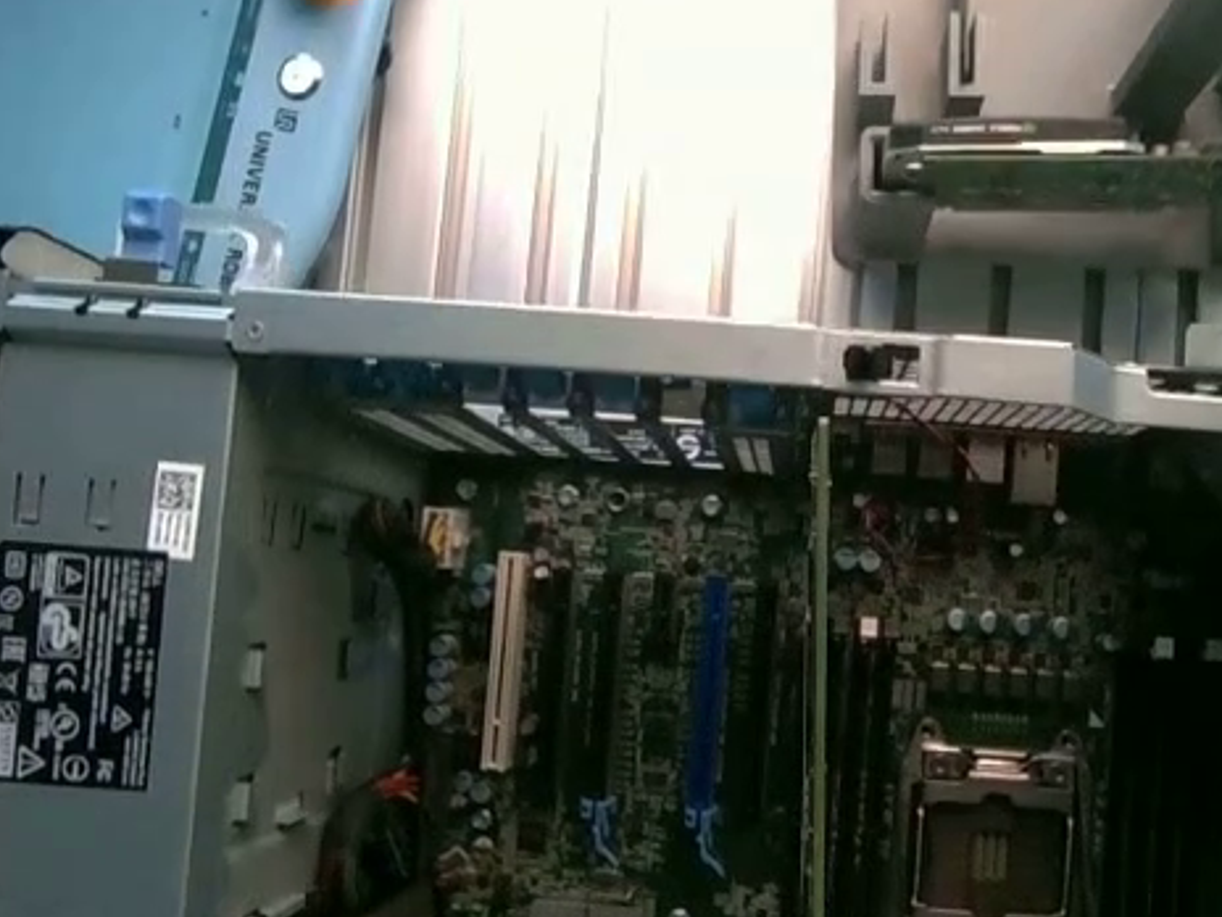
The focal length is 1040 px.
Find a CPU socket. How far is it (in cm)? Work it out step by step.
Location: (988, 815)
Edges: (910, 855), (1074, 857)
Span in pixels = √((1074 - 910)² + (857 - 855)²) = 164 px
Real span ≈ 6.4 cm
Depth = focal length · real span / span in pixels = 1040 · 6.4 / 164 = 40.6 cm
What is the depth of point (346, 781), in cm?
36.8
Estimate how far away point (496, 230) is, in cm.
44.5
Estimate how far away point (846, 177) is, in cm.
43.7
